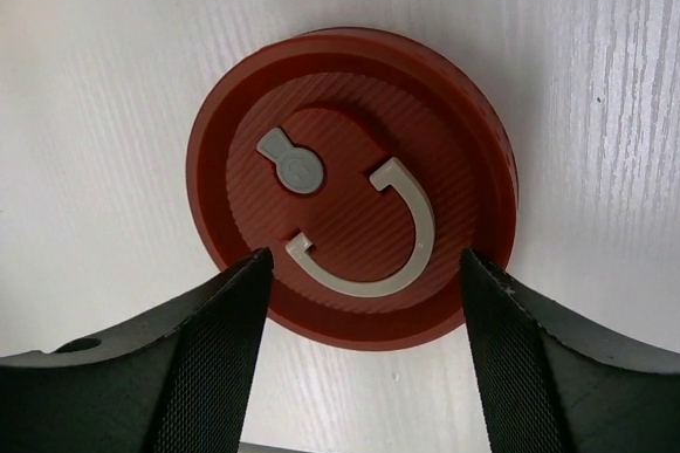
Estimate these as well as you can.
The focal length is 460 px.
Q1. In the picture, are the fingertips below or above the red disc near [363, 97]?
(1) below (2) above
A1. (1) below

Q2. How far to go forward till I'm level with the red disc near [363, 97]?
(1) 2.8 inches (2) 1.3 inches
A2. (2) 1.3 inches

